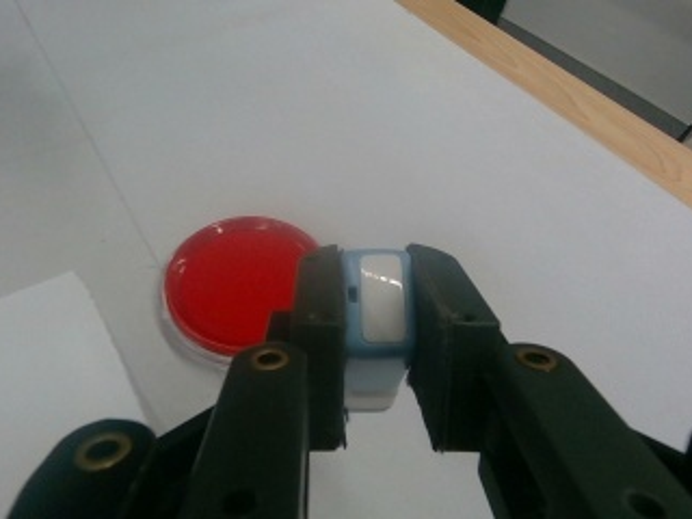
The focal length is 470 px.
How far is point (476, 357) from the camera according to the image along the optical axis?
0.076 meters

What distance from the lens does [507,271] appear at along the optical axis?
253mm

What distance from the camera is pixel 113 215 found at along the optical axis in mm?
245

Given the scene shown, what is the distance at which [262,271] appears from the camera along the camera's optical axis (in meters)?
0.219

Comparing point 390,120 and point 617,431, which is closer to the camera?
point 617,431

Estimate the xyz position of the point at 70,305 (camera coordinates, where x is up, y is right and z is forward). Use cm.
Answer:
(-2.1, -12.6, 21.0)

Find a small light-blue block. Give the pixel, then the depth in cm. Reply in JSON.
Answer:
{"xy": [377, 325], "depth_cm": 9.1}

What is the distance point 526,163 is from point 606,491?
0.956 feet

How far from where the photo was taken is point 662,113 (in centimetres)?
142.2

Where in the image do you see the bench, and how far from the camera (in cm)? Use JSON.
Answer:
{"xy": [543, 217], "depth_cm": 28.1}

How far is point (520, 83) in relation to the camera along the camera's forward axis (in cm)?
40.4

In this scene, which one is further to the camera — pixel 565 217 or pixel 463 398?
pixel 565 217

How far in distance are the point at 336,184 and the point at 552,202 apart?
133 millimetres

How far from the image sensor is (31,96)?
295mm

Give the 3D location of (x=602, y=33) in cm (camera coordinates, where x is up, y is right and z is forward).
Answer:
(67.9, 76.8, 142.2)

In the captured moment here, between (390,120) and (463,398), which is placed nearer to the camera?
(463,398)

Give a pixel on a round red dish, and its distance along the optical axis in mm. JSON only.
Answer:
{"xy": [236, 284], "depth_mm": 213}

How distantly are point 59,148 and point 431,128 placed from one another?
23.4cm

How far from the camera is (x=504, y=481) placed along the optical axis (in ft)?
0.224

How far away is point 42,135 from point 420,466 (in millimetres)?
278
